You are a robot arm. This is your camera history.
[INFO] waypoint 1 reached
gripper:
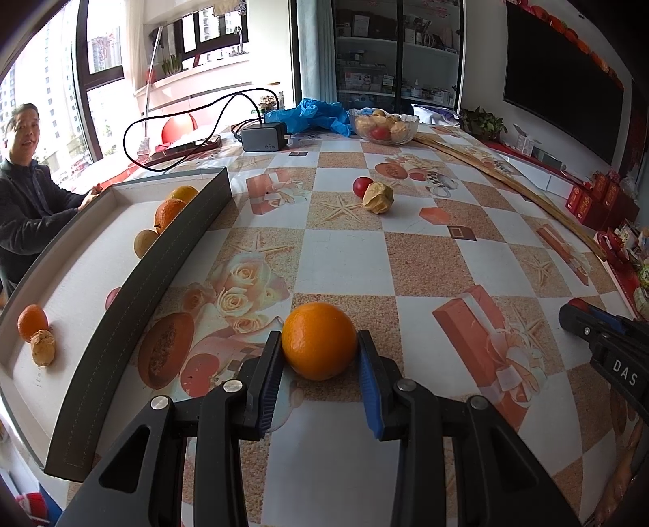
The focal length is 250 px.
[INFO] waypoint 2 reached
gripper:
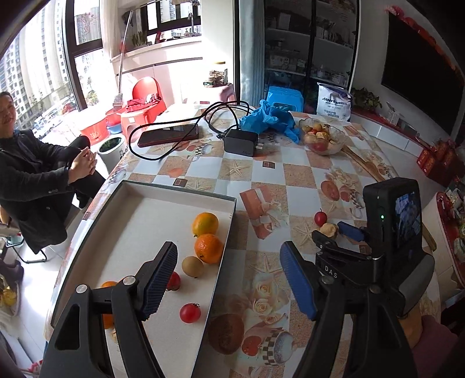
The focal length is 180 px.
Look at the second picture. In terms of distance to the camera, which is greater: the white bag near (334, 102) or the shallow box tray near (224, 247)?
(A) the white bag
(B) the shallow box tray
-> (A) the white bag
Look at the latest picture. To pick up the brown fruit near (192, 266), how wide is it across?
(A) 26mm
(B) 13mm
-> (A) 26mm
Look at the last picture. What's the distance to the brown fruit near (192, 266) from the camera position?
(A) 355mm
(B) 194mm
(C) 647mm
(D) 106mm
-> (B) 194mm
